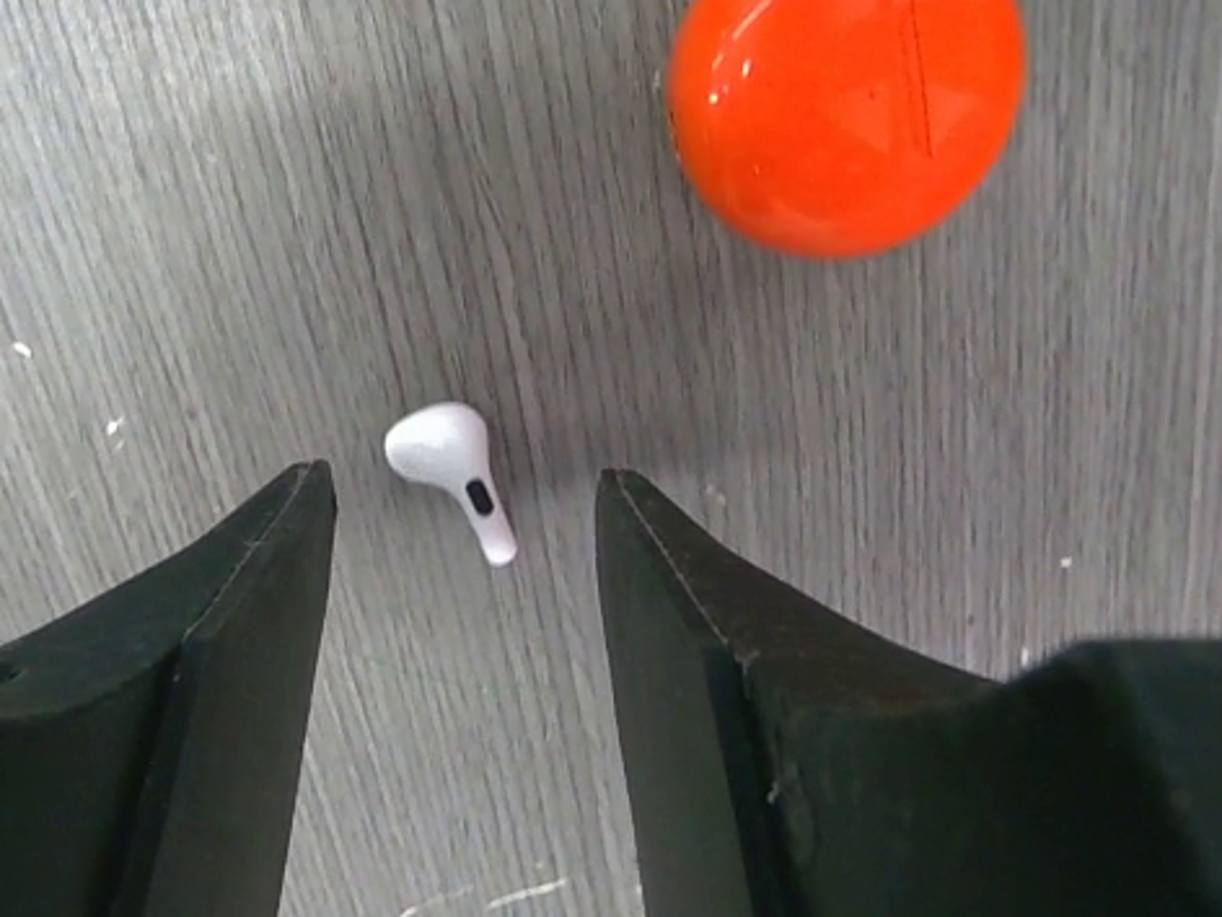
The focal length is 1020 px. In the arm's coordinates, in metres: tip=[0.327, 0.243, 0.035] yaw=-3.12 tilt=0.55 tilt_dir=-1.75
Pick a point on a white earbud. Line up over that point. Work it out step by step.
White earbud: at (433, 446)
Where the gripper would land: (451, 446)
Error right in the picture: about -0.003 m
Error up in the picture: about 0.000 m
Picture right, in the arm's axes = (cos(yaw), sin(yaw)) = (cos(-3.12), sin(-3.12)) = (-1.000, -0.022)
Picture up, in the arm's axes = (-sin(yaw), cos(yaw)) = (0.022, -1.000)
Move = error right * picture right + error up * picture up = -0.003 * (-1.000, -0.022) + 0.000 * (0.022, -1.000) = (0.003, 0.000) m
New position = tip + move = (0.327, 0.243) + (0.003, 0.000) = (0.330, 0.243) m
Distance to move = sqrt(0.003^2 + 0.000^2) = 0.003 m
Lined up before the move (within 0.02 m)? 0.003 < 0.02, so yes
